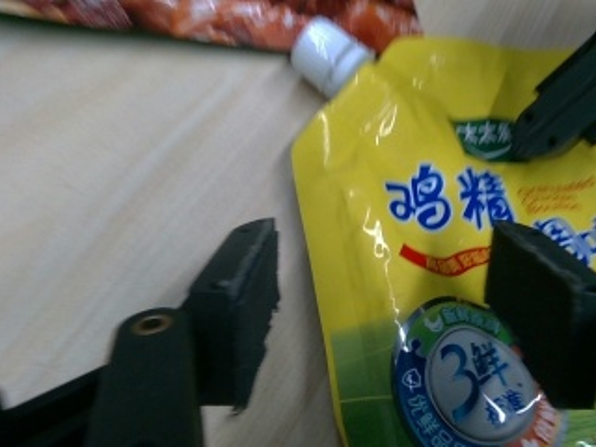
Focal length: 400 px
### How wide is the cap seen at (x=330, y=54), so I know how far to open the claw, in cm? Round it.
about 2 centimetres

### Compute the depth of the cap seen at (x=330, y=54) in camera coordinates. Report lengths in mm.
about 130 millimetres

